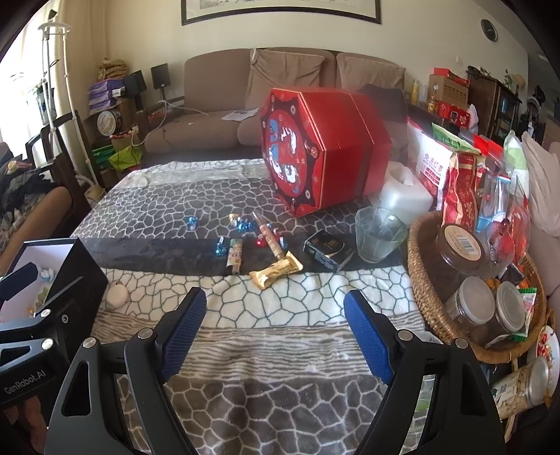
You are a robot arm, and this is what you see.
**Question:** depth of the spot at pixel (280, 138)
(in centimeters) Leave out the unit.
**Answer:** 39.3

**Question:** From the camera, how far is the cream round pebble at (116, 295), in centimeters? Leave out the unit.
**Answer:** 29.2

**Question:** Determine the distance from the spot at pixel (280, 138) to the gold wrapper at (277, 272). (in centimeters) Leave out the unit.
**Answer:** 25.2

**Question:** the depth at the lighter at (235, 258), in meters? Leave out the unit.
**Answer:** 0.364

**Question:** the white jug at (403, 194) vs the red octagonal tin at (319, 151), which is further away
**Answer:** white jug

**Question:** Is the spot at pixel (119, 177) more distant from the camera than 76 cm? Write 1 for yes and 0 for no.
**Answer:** 1

